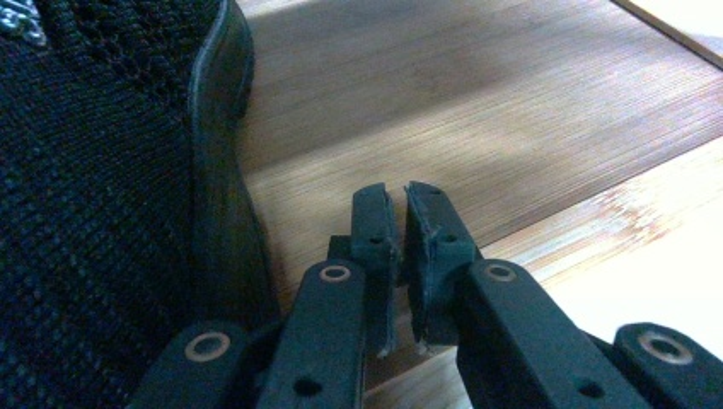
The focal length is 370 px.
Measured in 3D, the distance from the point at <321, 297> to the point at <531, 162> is 98 millimeters.
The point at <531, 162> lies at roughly 129 millimeters from the camera.
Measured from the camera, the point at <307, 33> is 174 millimeters away.
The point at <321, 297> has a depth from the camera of 63 millimeters.
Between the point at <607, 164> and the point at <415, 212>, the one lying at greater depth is the point at <607, 164>.
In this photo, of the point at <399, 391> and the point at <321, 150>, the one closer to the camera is the point at <399, 391>.
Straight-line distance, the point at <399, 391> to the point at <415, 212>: 47 millimeters.
